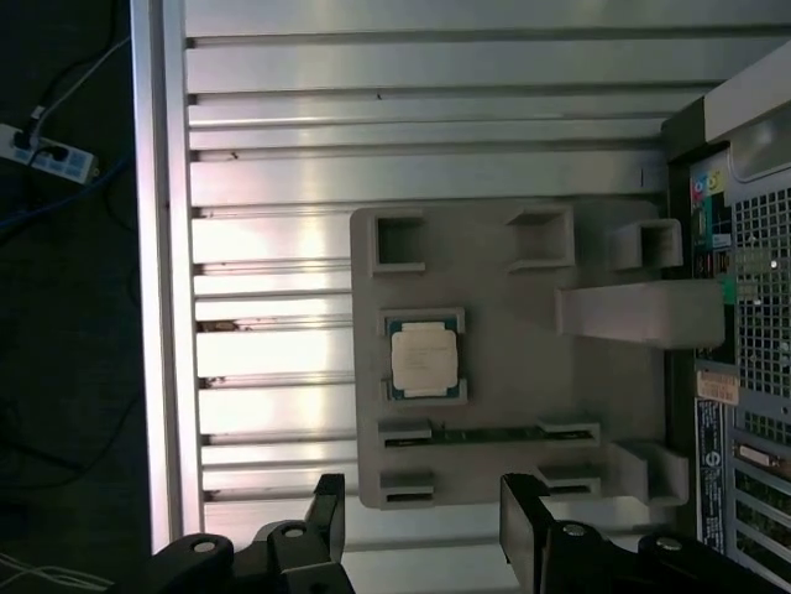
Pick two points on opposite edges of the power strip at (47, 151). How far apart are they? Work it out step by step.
True size ≈ 7.2 cm
Edges: (41, 169), (51, 140)
Size in the image = √((51 - 41)² + (169 - 140)²) = 31 px
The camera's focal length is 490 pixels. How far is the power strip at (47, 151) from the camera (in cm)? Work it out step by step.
Depth = focal length × true size / size in the image = 490 × 7.2 / 31 = 113.8 cm
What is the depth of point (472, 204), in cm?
34.6
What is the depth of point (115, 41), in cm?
115.7
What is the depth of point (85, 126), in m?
1.152
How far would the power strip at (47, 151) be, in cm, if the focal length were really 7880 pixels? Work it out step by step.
Depth = focal length × true size / size in the image = 7880 × 7.2 / 31 = 1830.2 cm
